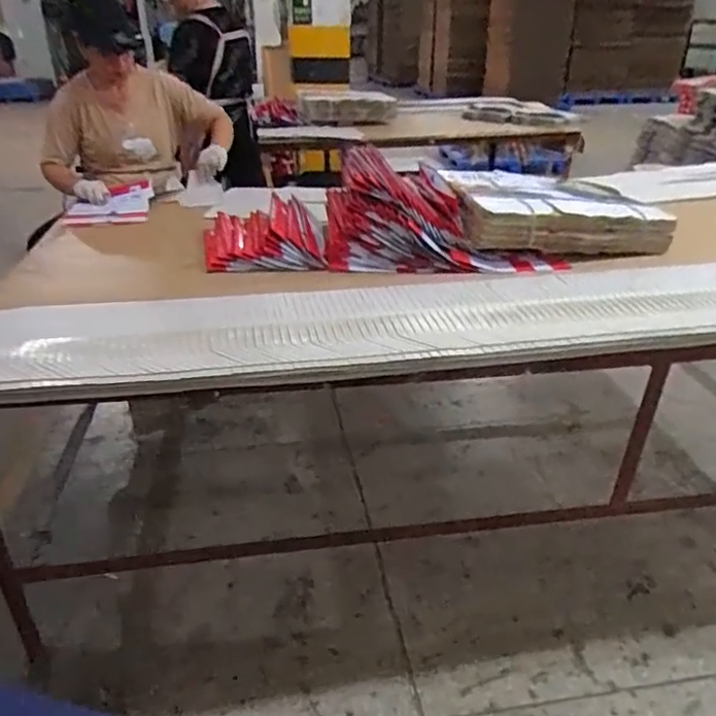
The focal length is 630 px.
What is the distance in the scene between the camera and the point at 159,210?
78.14 inches

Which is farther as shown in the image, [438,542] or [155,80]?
[155,80]

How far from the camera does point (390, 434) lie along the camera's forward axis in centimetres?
229.1

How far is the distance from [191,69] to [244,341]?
1.900 metres

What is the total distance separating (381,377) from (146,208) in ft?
4.118

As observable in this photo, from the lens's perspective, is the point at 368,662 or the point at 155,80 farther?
the point at 155,80

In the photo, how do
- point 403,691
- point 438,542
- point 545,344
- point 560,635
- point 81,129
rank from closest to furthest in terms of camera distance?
point 545,344 < point 403,691 < point 560,635 < point 438,542 < point 81,129

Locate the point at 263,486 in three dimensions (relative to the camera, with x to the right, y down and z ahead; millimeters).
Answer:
(-298, 406, 1981)

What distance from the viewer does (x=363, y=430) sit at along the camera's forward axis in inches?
89.98

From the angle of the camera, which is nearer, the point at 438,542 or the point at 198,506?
the point at 438,542

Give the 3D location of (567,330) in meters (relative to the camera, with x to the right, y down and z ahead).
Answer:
(0.392, -0.052, 1.192)

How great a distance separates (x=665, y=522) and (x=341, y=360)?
1.254m

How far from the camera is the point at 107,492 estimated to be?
79.62 inches

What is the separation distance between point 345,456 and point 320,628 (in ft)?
2.081

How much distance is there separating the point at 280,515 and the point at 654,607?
3.410ft

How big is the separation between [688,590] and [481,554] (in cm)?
51.7

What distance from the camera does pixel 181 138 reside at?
2.528 meters

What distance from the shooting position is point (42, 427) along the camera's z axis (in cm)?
220.3

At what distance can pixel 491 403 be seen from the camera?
2.487 m

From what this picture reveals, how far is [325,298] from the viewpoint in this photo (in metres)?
1.447

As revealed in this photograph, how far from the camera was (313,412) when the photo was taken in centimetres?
225.1

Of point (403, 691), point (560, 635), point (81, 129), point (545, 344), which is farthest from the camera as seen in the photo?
point (81, 129)

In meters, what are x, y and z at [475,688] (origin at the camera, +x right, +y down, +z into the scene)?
(0.254, 0.715, 1.356)
